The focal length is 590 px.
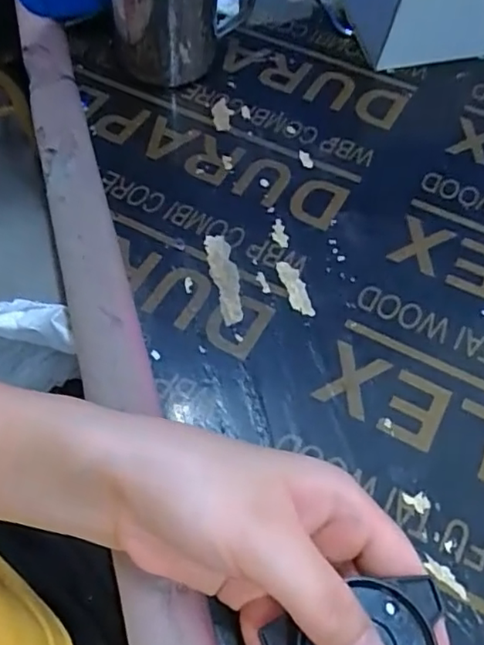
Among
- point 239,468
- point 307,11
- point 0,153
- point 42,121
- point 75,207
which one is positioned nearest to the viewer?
point 239,468

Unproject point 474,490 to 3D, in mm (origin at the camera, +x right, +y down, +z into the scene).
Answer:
(103, 75, 268)

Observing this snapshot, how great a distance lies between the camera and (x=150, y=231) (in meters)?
0.340

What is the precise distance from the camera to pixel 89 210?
33.9 cm

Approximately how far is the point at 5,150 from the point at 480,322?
1314mm

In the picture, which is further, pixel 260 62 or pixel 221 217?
pixel 260 62

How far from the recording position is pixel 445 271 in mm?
337

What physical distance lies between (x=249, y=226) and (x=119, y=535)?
0.195m

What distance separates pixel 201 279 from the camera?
323 mm

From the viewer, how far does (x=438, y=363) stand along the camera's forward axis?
0.301m

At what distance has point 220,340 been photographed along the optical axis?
0.304 m

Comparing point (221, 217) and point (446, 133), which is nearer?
point (221, 217)

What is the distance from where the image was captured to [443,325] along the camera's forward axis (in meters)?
0.314

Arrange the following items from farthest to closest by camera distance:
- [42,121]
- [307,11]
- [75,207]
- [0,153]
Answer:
[0,153], [307,11], [42,121], [75,207]

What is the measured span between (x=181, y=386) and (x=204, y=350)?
0.077 ft

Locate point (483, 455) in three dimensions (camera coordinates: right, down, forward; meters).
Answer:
(0.109, 0.061, 0.276)

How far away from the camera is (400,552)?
20.7cm

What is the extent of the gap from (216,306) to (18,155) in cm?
122.1

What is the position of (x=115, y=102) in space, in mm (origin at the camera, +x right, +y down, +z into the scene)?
(-86, -148, 402)

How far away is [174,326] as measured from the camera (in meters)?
0.308

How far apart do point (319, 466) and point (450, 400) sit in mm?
109

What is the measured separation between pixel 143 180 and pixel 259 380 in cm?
15.0

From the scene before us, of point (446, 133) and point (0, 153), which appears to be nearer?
point (446, 133)
